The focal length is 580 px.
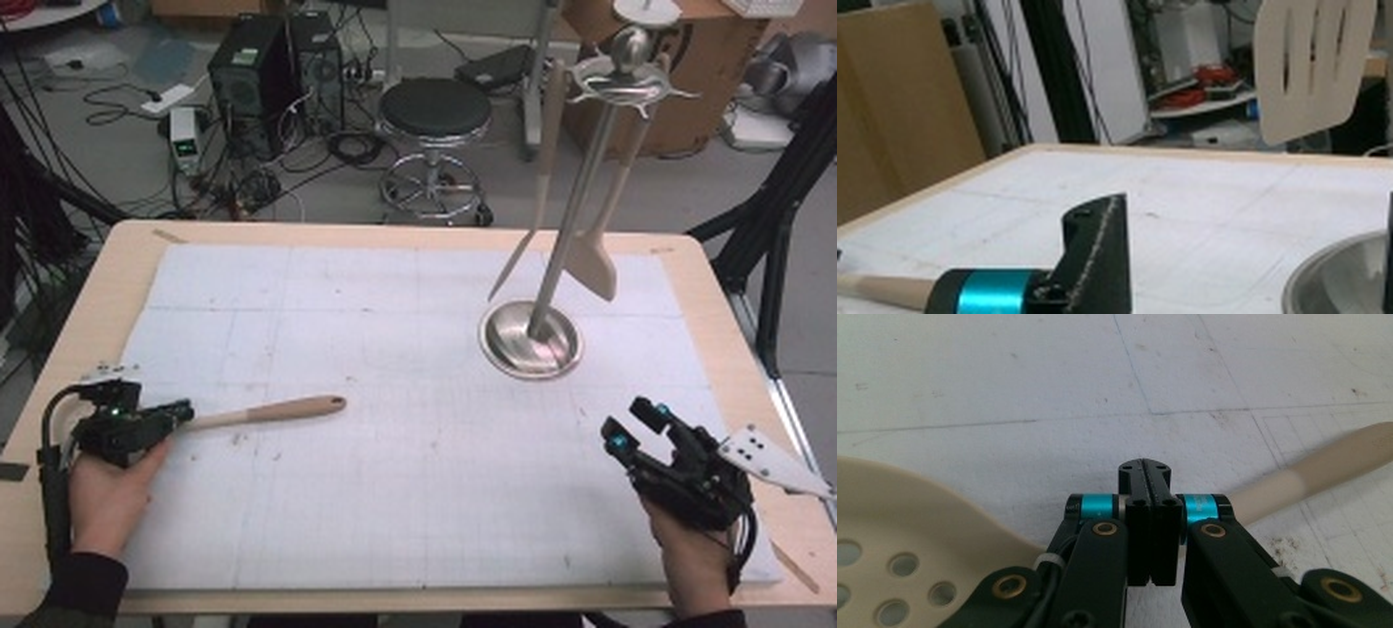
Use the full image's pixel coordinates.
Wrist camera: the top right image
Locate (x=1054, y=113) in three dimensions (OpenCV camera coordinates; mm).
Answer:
(-162, -118, 1670)

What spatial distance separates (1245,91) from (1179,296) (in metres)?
2.71

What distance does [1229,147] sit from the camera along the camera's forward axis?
2563 mm

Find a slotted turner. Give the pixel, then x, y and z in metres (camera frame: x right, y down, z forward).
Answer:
[1317,19], at (0.103, -0.070, 0.291)

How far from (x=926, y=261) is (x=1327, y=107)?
35.5 centimetres

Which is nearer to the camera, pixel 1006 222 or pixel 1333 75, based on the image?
pixel 1333 75

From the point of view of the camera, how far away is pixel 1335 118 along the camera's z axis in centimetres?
33.0

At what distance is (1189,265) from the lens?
38.2 cm

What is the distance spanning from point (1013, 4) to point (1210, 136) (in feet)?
4.40

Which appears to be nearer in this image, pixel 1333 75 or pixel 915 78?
pixel 1333 75

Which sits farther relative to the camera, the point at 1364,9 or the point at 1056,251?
the point at 1056,251

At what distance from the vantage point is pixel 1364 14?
0.999ft

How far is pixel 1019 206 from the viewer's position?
0.58m

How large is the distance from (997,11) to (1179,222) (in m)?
1.39

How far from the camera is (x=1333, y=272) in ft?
1.03

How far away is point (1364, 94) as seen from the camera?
1.70 metres

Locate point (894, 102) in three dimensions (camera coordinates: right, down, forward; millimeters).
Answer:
(-714, -171, 2051)

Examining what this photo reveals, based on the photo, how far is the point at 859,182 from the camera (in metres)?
1.98
